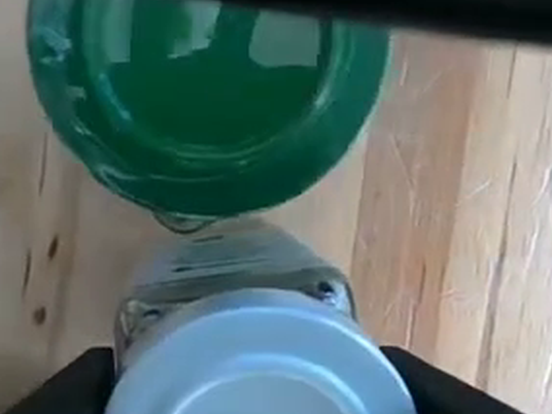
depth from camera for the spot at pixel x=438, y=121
19.3 cm
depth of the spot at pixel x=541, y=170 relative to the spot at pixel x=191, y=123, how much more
12.2 cm
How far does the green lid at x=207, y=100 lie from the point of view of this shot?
7.6 cm
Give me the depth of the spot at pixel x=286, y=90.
7.7 cm
